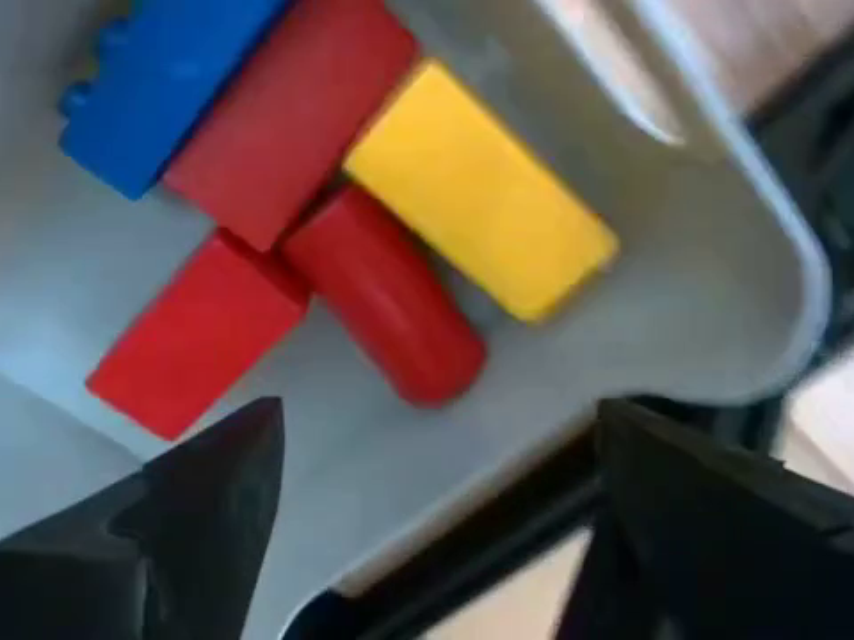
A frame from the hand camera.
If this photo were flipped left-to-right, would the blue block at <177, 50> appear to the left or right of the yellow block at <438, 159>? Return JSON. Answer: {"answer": "right"}
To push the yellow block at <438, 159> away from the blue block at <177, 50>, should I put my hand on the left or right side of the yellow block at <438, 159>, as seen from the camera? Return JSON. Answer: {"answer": "left"}
